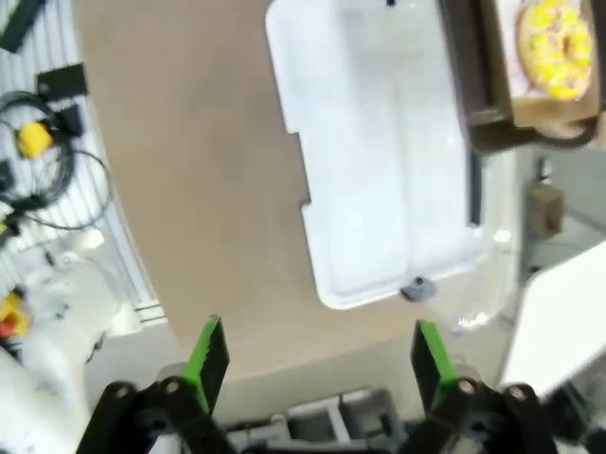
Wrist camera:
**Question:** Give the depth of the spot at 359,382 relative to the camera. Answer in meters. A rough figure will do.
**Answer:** 1.91 meters

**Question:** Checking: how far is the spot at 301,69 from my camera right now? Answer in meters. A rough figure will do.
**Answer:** 0.40 meters

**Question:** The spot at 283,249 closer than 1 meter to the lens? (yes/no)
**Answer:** Yes

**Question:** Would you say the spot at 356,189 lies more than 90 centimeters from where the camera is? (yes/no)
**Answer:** No

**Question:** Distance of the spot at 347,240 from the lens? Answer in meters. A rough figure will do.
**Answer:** 0.51 meters

